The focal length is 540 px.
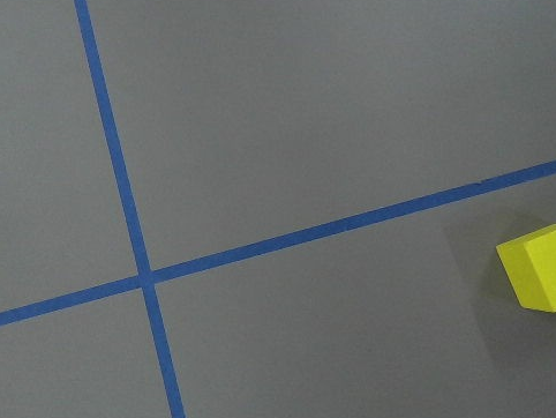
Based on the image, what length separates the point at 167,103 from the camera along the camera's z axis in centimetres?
43.1

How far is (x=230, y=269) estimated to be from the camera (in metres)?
0.419

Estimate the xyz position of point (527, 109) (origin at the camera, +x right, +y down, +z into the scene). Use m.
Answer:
(0.196, -0.079, 0.427)

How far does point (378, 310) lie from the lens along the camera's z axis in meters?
0.416

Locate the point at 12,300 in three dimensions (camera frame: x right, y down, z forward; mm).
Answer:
(-211, 73, 419)

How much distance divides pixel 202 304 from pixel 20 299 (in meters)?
0.145

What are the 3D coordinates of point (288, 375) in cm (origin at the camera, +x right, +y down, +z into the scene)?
(0.8, 12.6, 41.3)

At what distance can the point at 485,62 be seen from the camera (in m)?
0.430

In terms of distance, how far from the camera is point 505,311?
1.360 feet

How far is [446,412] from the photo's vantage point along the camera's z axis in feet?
1.342

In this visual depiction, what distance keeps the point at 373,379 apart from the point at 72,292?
0.242m

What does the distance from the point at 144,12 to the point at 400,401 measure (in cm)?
36.9

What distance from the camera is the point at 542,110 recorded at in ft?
1.401

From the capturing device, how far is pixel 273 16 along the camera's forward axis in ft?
1.428

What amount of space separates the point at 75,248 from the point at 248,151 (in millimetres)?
158

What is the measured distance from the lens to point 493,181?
16.64 inches

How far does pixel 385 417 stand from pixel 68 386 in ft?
0.797

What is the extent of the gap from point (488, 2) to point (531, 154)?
12.7 centimetres

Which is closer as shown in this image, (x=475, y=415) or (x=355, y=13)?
(x=475, y=415)
